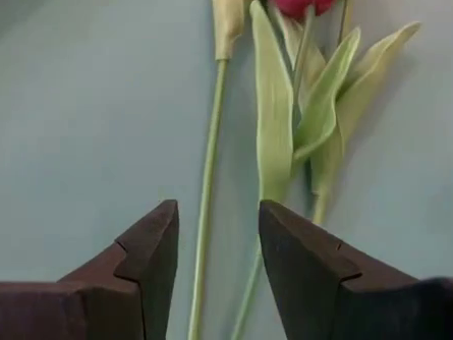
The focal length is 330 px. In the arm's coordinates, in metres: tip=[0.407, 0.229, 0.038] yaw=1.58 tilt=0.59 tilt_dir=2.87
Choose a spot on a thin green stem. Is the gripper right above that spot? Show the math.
Thin green stem: pixel (208, 166)
Spot straight below the gripper: (198, 221)
Offset right in the picture ≈ 0.004 m
Offset up in the picture ≈ 0.025 m
Picture right, in the arm's axes = (cos(yaw), sin(yaw)) = (cos(1.58), sin(1.58)) = (-0.009, 1.000)
Picture up, in the arm's axes = (-sin(yaw), cos(yaw)) = (-1.000, -0.009)
Move = offset right × picture right + offset up × picture up = 0.004 × (-0.009, 1.000) + 0.025 × (-1.000, -0.009) = (-0.025, 0.004) m
New position = tip + move = (0.407, 0.229) + (-0.025, 0.004) = (0.382, 0.233) m
Length of the move = √((-0.025)² + 0.004²) = 0.025 m
Lined up (within 0.02 m)? 0.025 ≥ 0.02, so no
